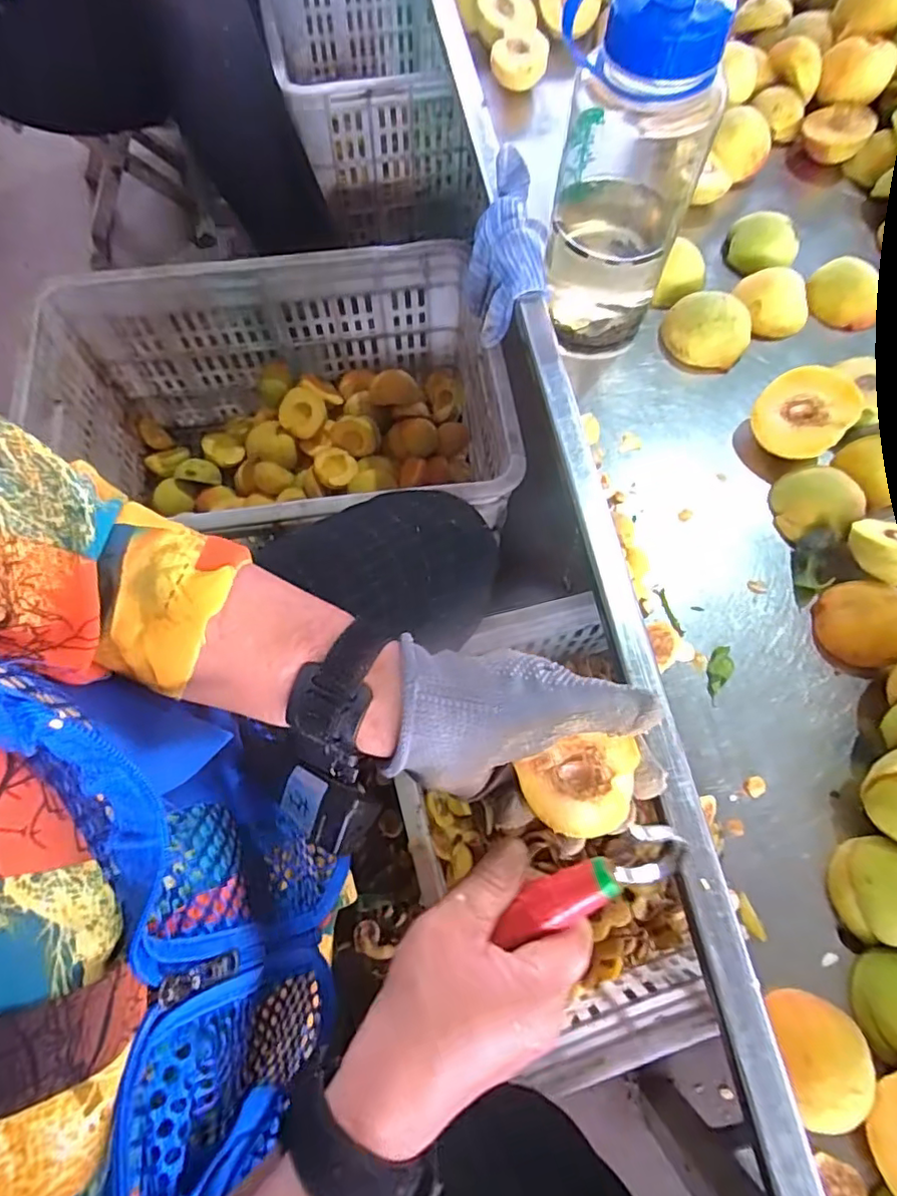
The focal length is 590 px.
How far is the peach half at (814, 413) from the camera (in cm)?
43.9
